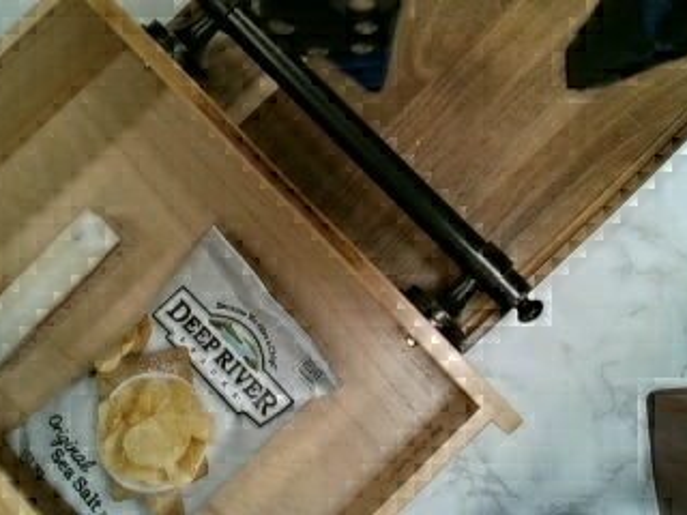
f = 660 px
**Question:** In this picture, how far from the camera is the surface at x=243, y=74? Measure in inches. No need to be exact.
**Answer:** I'd estimate 19 in.

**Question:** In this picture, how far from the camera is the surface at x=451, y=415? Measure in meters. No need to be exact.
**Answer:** Depth: 0.39 m.

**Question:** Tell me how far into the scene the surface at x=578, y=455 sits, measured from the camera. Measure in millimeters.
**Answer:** About 446 mm.

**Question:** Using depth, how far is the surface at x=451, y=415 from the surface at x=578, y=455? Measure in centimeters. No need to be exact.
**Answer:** 11 cm

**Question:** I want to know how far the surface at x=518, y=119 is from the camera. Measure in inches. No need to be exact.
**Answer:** About 18 in.

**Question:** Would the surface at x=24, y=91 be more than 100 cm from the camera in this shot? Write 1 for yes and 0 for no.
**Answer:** 0

